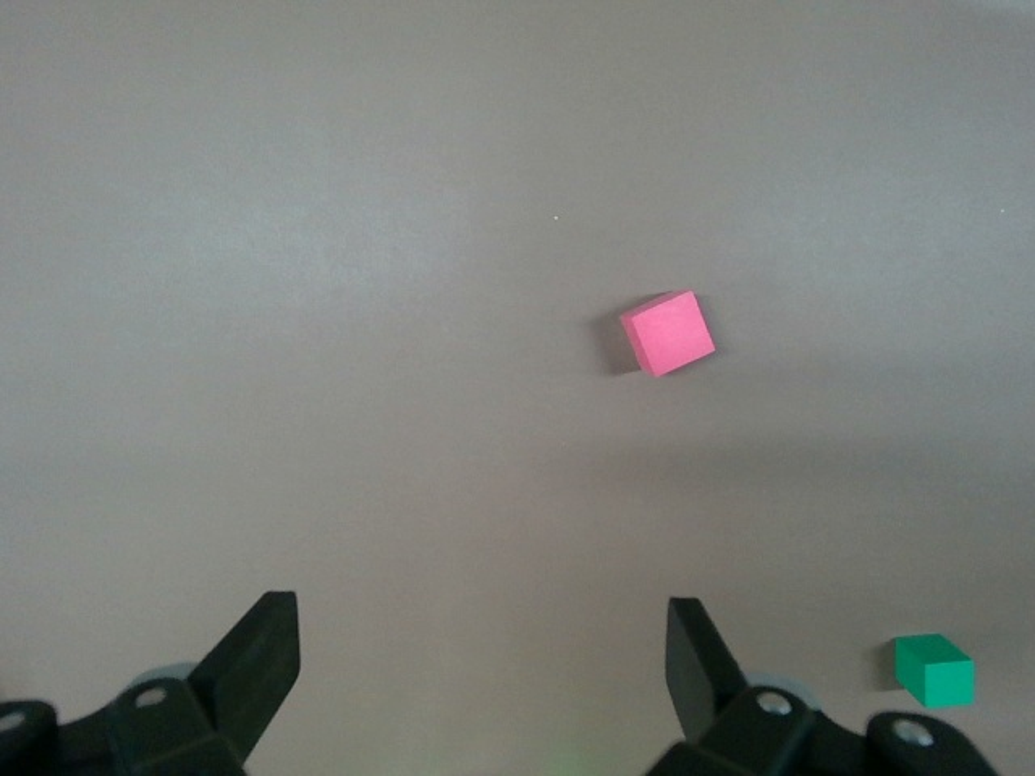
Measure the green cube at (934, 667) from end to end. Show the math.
Actual span ≈ 7.2 cm
Edge pixels: (934, 634), (934, 707)
Span in pixels = 707 − 634 = 73 px
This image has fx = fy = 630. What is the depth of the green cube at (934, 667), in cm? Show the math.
Distance from the camera = focal length × actual span / span in pixels = 630 × 7.2 / 73 = 62.1 cm
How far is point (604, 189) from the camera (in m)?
0.598
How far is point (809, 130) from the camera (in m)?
0.591
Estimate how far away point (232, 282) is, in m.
0.607
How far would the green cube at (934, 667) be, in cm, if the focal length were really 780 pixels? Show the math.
Distance from the camera = focal length × actual span / span in pixels = 780 × 7.2 / 73 = 76.9 cm
